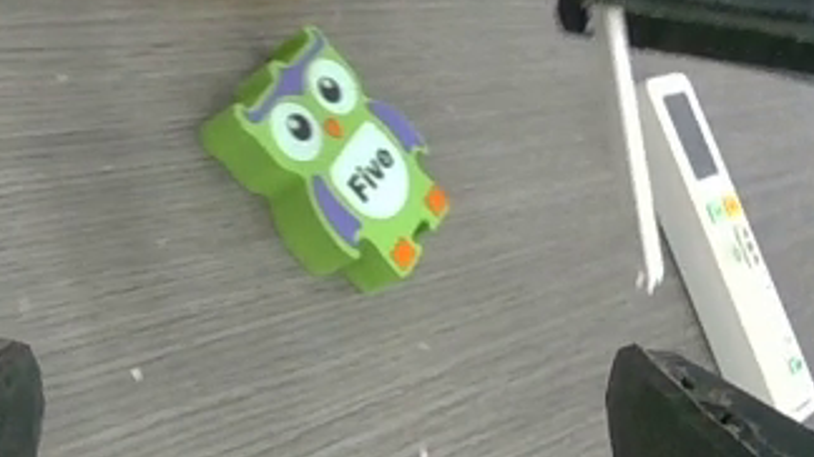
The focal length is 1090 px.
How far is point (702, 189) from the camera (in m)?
0.436
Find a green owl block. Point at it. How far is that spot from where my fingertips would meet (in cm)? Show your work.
Where the fingertips would meet: pixel (341, 378), depth ≈ 14.9 cm
Green owl block: pixel (322, 151), depth ≈ 30.4 cm
Forward = object depth - fingertip depth = 30.4 - 14.9 = 15.5 cm
Right of the fingertips ≈ -0.8 cm
Down from the fingertips ≈ -4.4 cm
Total distance = √(forward² + right² + down²) = √(15.5² + (-0.8)² + (-4.4)²) = 16.1 cm
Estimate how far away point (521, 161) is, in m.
0.394
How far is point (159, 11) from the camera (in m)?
0.305
